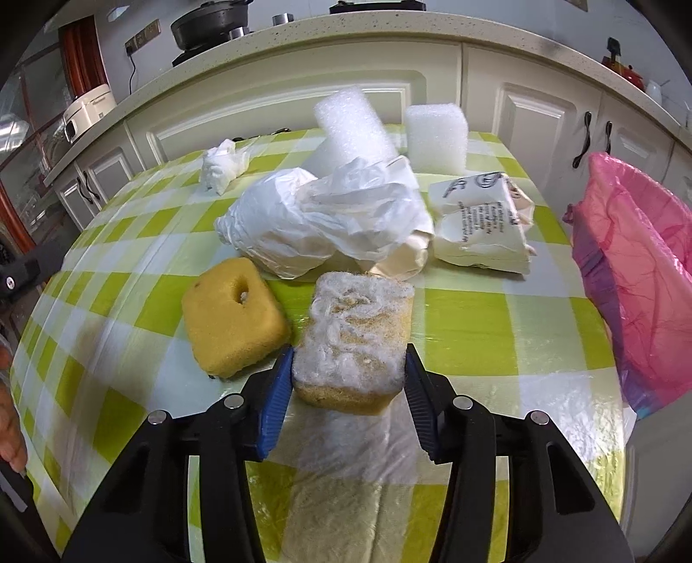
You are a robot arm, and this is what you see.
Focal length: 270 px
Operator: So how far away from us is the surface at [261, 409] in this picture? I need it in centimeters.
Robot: 7.5 centimeters
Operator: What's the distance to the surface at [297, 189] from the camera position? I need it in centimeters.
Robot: 13.3 centimeters
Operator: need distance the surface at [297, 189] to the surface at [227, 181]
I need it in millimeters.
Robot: 198 millimeters
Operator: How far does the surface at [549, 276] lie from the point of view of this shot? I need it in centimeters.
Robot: 15.8 centimeters
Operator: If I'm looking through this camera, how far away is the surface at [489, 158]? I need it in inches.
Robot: 10.9 inches
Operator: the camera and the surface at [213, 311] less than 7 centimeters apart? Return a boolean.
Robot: false
